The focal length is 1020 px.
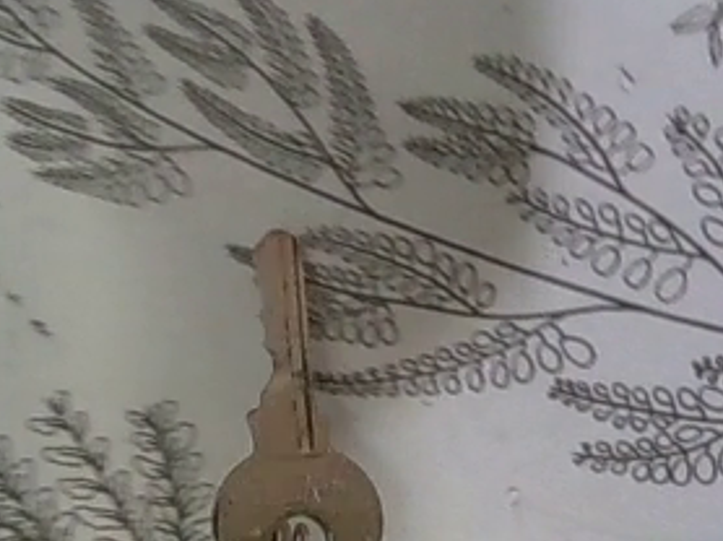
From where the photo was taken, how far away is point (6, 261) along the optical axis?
0.336ft

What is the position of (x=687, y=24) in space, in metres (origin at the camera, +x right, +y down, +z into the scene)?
(0.029, -0.022, 0.094)

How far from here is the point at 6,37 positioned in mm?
100

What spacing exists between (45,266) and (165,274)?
0.042ft

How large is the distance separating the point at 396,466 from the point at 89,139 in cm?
4.5

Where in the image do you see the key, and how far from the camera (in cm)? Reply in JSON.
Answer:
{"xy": [284, 407], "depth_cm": 10.0}

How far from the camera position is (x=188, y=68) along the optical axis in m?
0.099

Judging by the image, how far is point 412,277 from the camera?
9.9cm

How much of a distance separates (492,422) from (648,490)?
1.6 centimetres

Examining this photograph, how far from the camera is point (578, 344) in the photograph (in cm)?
9.8

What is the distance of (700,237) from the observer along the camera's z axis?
0.315 feet

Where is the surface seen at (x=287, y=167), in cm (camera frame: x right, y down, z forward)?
(-0.7, -1.0, 9.9)

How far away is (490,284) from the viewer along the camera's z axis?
98 millimetres

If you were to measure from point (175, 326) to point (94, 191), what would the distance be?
16 millimetres

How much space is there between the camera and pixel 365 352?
0.328 feet
